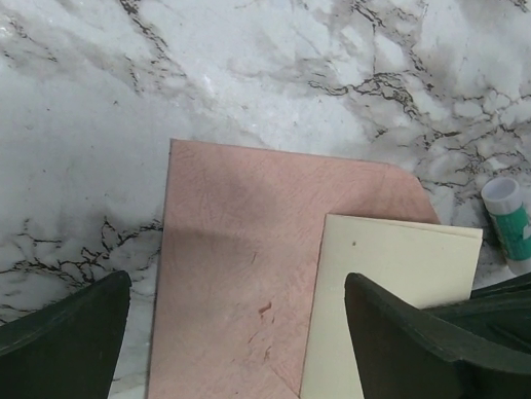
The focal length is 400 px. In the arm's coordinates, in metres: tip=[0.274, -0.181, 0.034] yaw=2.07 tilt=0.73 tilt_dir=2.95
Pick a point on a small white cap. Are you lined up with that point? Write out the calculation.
Small white cap: at (500, 194)
Spot straight below the gripper: (211, 261)
Gap right in the picture ≈ 0.179 m
Gap up in the picture ≈ 0.011 m
Picture right, in the arm's axes = (cos(yaw), sin(yaw)) = (cos(2.07), sin(2.07)) = (-0.479, 0.878)
Picture up, in the arm's axes = (-sin(yaw), cos(yaw)) = (-0.878, -0.479)
Move = gap right * picture right + gap up * picture up = 0.179 * (-0.479, 0.878) + 0.011 * (-0.878, -0.479) = (-0.095, 0.152) m
Target = tip + move = (0.274, -0.181) + (-0.095, 0.152) = (0.179, -0.029) m
Distance to move = sqrt((-0.095)^2 + 0.152^2) = 0.179 m
Lined up (within 0.02 m)? 0.179 >= 0.02, so no
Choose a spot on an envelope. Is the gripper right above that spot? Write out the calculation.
Envelope: at (247, 210)
Spot straight below the gripper: (211, 261)
Gap right in the picture ≈ 0.017 m
Gap up in the picture ≈ 0.020 m
Picture right, in the arm's axes = (cos(yaw), sin(yaw)) = (cos(2.07), sin(2.07)) = (-0.479, 0.878)
Picture up, in the arm's axes = (-sin(yaw), cos(yaw)) = (-0.878, -0.479)
Move = gap right * picture right + gap up * picture up = 0.017 * (-0.479, 0.878) + 0.020 * (-0.878, -0.479) = (-0.026, 0.005) m
Target = tip + move = (0.274, -0.181) + (-0.026, 0.005) = (0.248, -0.176) m
Distance to move = sqrt((-0.026)^2 + 0.005^2) = 0.026 m
Lined up (within 0.02 m)? 0.026 >= 0.02, so no
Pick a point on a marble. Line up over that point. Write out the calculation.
Marble: at (62, 82)
Spot straight below the gripper: (211, 261)
Gap right in the picture ≈ -0.048 m
Gap up in the picture ≈ 0.069 m
Picture right, in the arm's axes = (cos(yaw), sin(yaw)) = (cos(2.07), sin(2.07)) = (-0.479, 0.878)
Picture up, in the arm's axes = (-sin(yaw), cos(yaw)) = (-0.878, -0.479)
Move = gap right * picture right + gap up * picture up = -0.048 * (-0.479, 0.878) + 0.069 * (-0.878, -0.479) = (-0.038, -0.075) m
Target = tip + move = (0.274, -0.181) + (-0.038, -0.075) = (0.236, -0.256) m
Distance to move = sqrt((-0.038)^2 + (-0.075)^2) = 0.084 m
Lined up before the move (within 0.02 m)? 0.084 >= 0.02, so no
